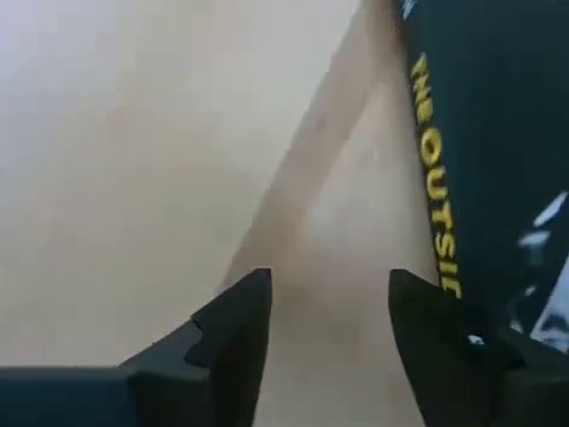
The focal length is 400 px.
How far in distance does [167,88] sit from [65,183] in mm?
37

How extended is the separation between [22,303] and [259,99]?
83 mm

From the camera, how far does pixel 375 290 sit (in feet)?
0.402

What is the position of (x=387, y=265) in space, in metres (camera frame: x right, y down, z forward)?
(0.032, 0.016, 0.123)

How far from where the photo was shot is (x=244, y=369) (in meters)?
0.076

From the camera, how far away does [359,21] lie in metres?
0.119

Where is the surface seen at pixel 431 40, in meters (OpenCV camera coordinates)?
(0.037, -0.044, 0.099)

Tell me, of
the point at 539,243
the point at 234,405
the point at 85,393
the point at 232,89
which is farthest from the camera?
the point at 232,89

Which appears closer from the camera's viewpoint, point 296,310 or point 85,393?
point 85,393

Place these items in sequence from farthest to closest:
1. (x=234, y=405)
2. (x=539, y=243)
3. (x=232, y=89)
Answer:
(x=232, y=89) → (x=539, y=243) → (x=234, y=405)

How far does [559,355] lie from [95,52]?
12.1cm

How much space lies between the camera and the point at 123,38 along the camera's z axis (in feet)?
0.345

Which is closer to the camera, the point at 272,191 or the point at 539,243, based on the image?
the point at 539,243

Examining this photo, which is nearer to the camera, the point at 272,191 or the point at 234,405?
the point at 234,405

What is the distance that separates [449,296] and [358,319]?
4.1 centimetres

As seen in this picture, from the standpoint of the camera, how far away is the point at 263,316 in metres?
0.091

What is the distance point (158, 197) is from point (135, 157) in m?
0.012

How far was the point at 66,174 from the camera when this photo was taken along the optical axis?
0.103 metres

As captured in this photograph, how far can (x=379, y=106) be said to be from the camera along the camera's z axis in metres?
0.121

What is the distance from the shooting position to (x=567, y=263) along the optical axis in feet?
0.285

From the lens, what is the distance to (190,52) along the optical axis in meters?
0.109

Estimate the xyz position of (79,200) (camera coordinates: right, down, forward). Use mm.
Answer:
(-54, -3, 104)

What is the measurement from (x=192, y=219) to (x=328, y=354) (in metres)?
0.058
